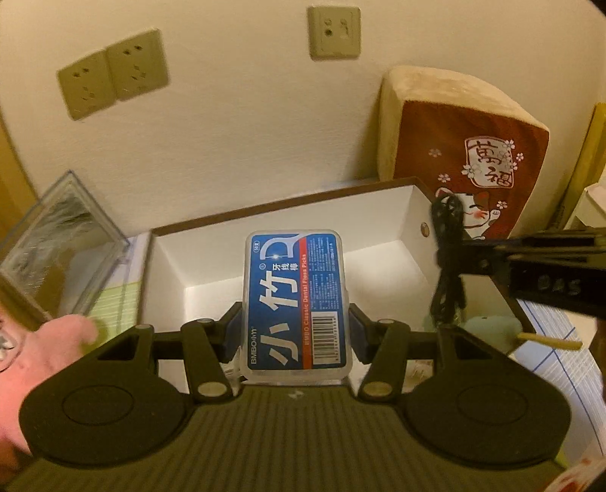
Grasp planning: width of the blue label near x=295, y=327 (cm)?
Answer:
4.6 cm
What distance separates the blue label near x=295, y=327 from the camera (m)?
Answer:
0.129 m
